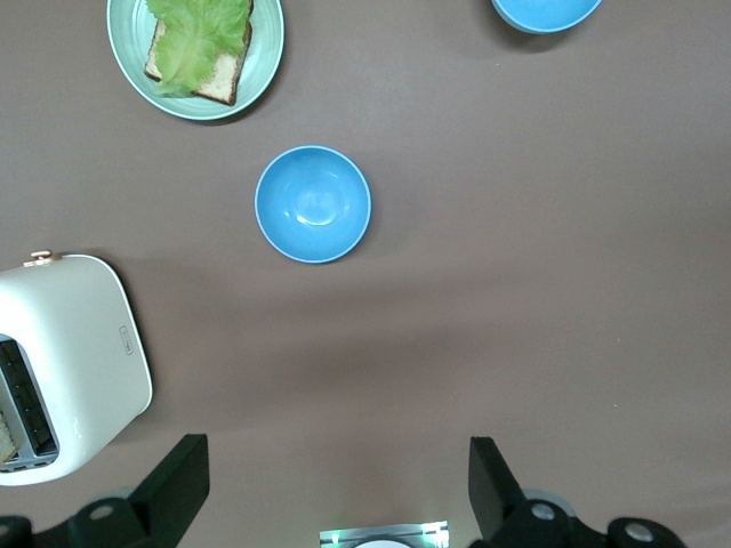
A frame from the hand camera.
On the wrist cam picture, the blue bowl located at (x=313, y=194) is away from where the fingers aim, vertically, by 13cm up.
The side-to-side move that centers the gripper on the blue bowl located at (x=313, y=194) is 6cm left.
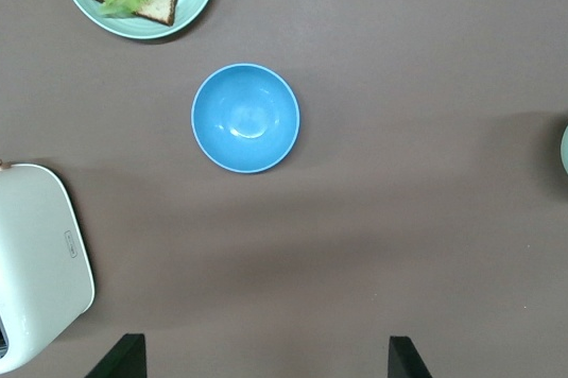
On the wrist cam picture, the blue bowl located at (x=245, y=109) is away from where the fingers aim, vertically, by 13cm up.
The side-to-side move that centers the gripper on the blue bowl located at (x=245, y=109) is 6cm left.
